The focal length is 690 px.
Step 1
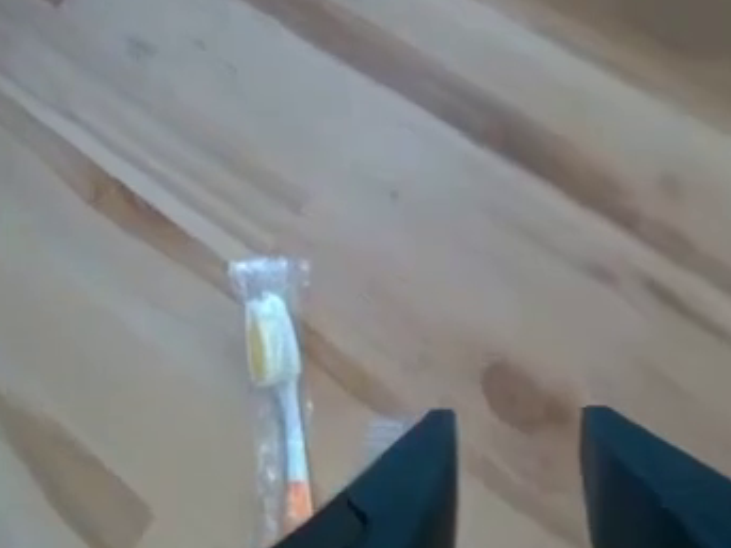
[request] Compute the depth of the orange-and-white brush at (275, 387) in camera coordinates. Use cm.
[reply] I'd say 26.2 centimetres.
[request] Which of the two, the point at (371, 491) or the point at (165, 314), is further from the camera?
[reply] The point at (165, 314).
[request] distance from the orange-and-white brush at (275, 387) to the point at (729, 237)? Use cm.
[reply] 16.7 centimetres
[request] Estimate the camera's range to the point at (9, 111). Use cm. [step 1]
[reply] Somewhere near 33.2 centimetres.
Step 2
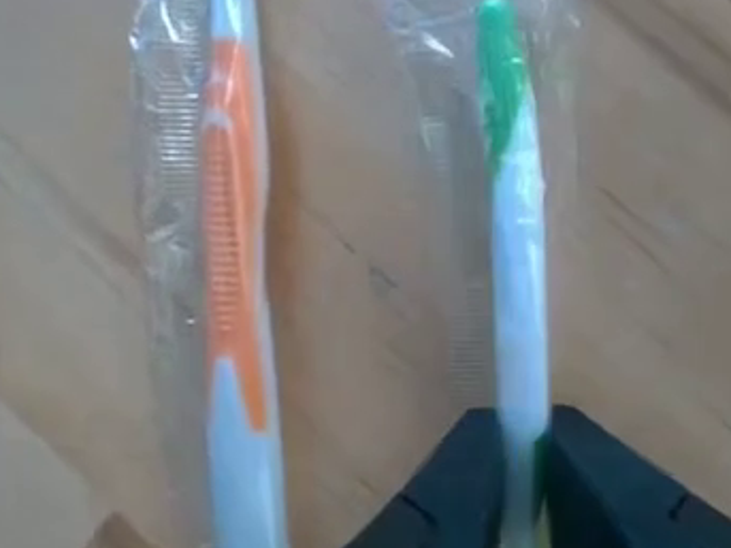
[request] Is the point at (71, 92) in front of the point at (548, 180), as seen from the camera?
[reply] No
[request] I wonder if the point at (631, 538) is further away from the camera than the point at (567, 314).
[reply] No
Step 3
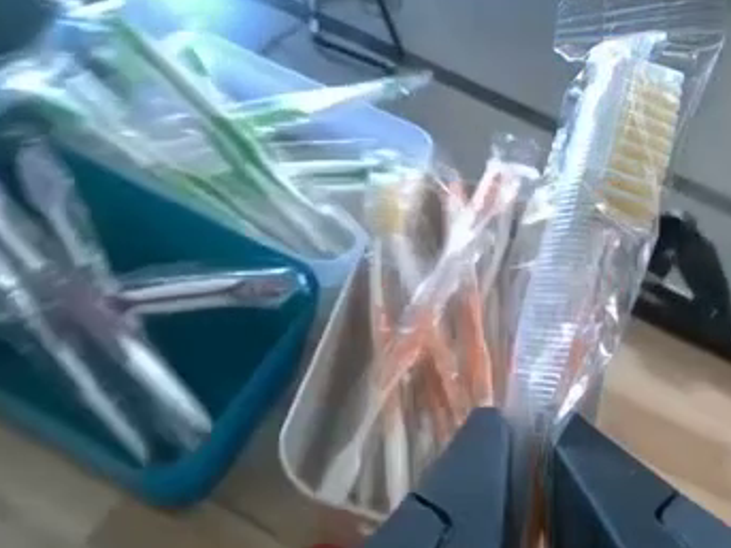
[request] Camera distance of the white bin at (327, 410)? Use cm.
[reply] Depth: 30.5 centimetres.
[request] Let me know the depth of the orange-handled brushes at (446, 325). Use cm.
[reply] That's 33.0 centimetres.
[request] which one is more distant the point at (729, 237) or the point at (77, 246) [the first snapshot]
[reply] The point at (77, 246), it's more distant.
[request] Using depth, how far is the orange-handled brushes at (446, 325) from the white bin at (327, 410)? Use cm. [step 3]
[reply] Roughly 7.0 centimetres.
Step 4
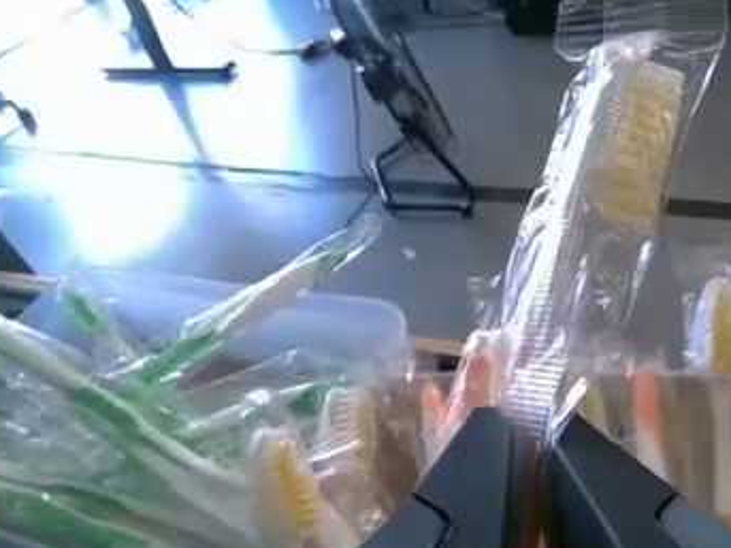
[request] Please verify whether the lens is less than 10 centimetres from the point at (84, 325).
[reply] No
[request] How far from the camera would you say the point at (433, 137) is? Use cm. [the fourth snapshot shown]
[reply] It's roughly 176.4 centimetres from the lens.
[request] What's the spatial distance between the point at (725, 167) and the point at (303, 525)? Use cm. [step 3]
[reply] About 196.5 centimetres apart.
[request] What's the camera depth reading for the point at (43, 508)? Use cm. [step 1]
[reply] Looks like 29.5 centimetres.
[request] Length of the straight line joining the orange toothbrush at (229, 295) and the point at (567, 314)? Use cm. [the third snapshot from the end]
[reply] About 5.3 centimetres.
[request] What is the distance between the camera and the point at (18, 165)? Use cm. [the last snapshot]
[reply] Maybe 291.9 centimetres.
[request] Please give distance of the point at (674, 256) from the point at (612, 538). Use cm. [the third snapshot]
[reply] Somewhere around 41.5 centimetres.
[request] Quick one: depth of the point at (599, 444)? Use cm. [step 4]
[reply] It's about 8.4 centimetres away.
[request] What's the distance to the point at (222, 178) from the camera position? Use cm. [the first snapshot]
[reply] The point at (222, 178) sits about 28.5 centimetres away.
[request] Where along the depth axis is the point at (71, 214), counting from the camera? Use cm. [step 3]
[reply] Roughly 37.6 centimetres.
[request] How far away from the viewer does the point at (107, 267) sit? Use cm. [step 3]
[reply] 40.8 centimetres.
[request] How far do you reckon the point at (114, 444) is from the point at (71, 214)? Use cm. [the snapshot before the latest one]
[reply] ~11.9 centimetres
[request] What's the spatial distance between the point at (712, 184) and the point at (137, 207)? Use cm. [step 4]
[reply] Estimated: 178.1 centimetres.
